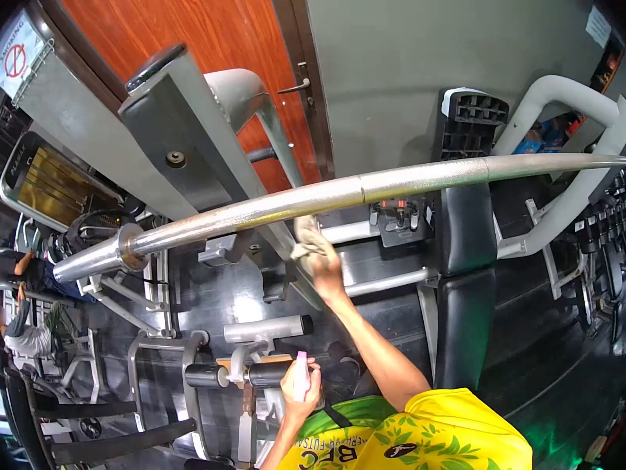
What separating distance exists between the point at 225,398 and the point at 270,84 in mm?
1713

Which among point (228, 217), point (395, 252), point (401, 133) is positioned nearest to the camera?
point (228, 217)

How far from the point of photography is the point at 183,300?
5.044ft

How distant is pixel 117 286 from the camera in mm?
1109

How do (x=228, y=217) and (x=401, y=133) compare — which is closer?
(x=228, y=217)

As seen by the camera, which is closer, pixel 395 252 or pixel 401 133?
pixel 401 133

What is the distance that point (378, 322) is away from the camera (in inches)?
49.94

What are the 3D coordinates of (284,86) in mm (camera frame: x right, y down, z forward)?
(-99, -523, 724)

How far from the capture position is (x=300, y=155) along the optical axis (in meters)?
1.066

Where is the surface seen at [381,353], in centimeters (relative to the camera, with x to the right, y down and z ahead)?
(12.1, 20.6, 37.2)

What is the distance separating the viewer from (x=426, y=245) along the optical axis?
1286 millimetres

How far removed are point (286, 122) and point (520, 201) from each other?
1.749 metres

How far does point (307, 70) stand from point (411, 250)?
109.2cm

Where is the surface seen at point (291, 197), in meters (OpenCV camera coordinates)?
(-0.021, -0.036, 0.233)

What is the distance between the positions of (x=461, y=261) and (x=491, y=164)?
1.939 ft

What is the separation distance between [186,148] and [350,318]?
0.363 meters

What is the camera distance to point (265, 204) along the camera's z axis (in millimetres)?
235

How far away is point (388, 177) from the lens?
0.225 meters

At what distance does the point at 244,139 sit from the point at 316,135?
308 mm

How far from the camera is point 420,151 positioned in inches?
41.21

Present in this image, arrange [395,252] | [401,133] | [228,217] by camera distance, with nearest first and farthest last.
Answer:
[228,217] → [401,133] → [395,252]

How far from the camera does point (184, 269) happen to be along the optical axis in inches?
62.42
